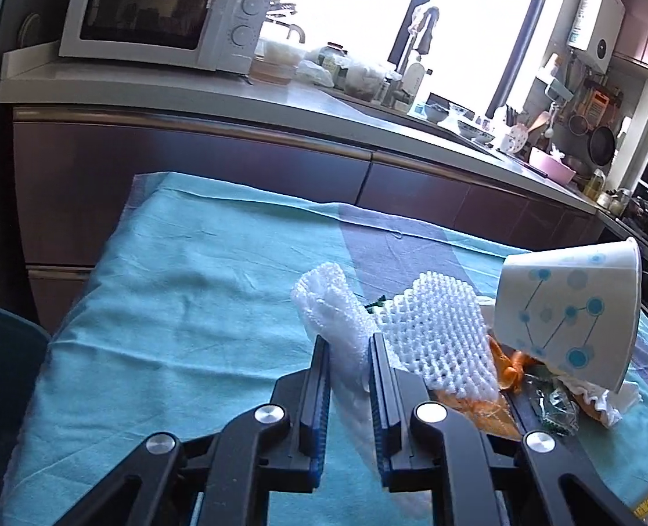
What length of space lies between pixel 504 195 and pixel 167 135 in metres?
0.936

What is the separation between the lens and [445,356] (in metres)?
0.147

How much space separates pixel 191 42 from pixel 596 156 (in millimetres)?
2170

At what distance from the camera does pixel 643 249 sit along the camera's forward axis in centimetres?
113.7

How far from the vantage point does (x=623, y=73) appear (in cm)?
140.8

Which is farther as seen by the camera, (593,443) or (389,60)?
(389,60)

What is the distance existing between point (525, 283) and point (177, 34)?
76.3 cm

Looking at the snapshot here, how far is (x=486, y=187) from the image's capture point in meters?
0.930

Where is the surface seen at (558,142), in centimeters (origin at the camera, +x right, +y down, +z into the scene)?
(131.1, -67.5, 161.2)

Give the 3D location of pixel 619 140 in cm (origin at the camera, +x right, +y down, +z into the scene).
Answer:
(181.8, -76.0, 154.8)

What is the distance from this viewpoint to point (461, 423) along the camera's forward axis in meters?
0.074

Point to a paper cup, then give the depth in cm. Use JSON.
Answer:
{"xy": [571, 315], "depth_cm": 14.2}

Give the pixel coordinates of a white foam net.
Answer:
(339, 332)

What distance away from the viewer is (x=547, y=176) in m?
1.239

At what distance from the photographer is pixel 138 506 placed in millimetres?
49

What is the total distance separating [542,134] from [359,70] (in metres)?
1.128

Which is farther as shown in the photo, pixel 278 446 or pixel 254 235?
pixel 254 235

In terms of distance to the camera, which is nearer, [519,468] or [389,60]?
[519,468]

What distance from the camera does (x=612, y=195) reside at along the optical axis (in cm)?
150.7
